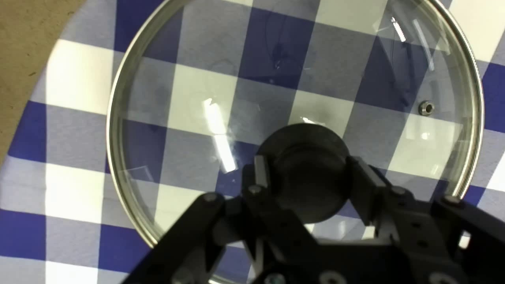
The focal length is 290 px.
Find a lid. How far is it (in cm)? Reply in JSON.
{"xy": [241, 67], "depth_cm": 19.7}
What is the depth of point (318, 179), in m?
0.154
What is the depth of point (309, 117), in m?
0.208
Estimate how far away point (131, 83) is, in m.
0.196
